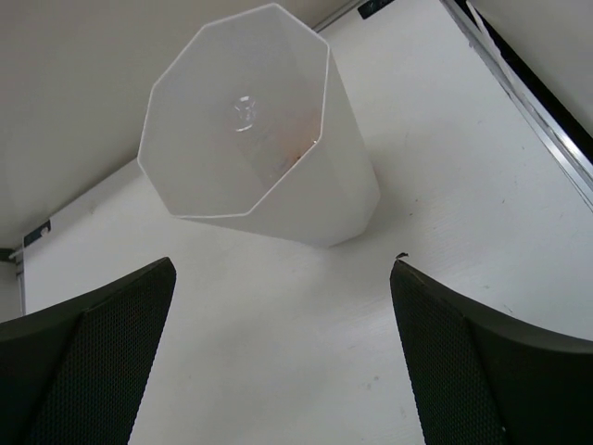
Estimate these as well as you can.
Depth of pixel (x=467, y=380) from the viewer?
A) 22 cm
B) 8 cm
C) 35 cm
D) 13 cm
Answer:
B
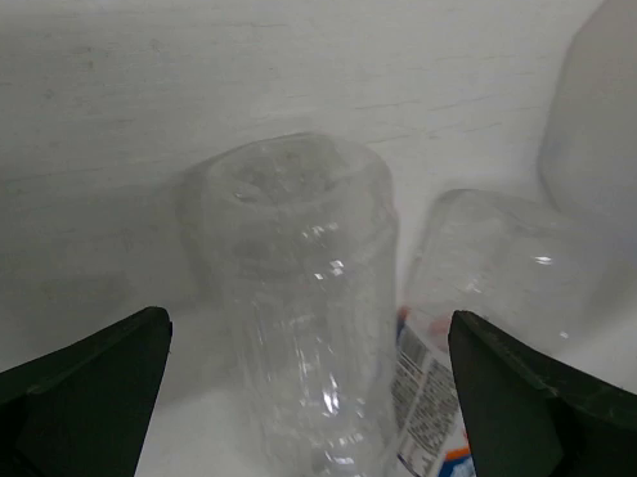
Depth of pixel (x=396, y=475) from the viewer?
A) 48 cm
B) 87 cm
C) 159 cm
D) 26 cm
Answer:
D
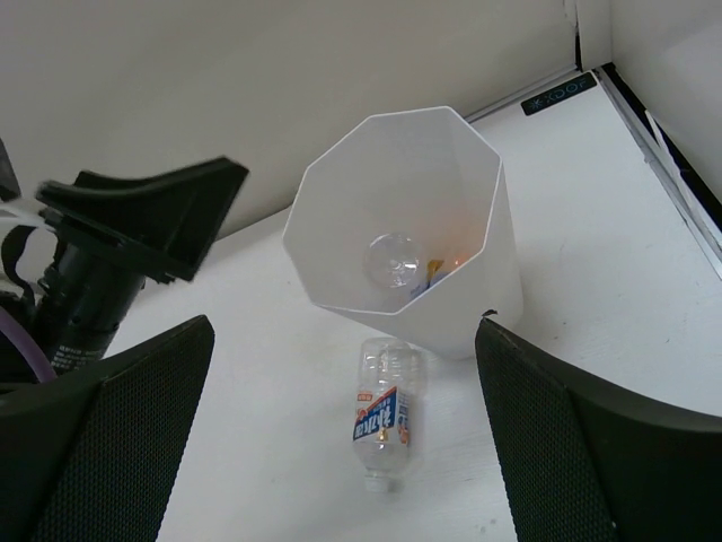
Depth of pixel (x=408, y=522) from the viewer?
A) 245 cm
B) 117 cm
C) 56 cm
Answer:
C
